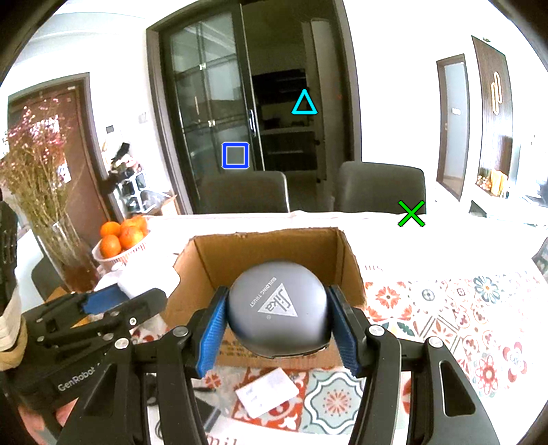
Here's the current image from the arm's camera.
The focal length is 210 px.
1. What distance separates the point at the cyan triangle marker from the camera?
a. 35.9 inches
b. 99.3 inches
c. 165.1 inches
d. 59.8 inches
b. 99.3 inches
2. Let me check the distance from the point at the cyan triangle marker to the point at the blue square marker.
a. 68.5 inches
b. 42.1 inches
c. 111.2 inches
a. 68.5 inches
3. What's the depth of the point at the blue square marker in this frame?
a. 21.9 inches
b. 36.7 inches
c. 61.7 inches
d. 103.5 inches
c. 61.7 inches
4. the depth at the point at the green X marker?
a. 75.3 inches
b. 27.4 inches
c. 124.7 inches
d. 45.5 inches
b. 27.4 inches
